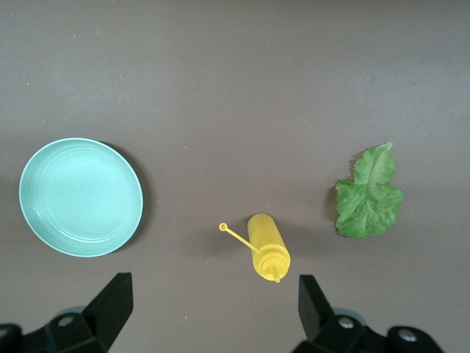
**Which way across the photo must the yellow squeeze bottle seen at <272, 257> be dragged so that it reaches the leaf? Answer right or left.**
right

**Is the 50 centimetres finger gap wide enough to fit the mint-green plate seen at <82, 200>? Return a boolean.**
true

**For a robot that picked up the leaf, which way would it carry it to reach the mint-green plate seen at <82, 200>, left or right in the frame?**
left

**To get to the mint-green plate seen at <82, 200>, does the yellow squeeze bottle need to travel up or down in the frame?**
up

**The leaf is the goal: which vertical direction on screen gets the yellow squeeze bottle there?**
up

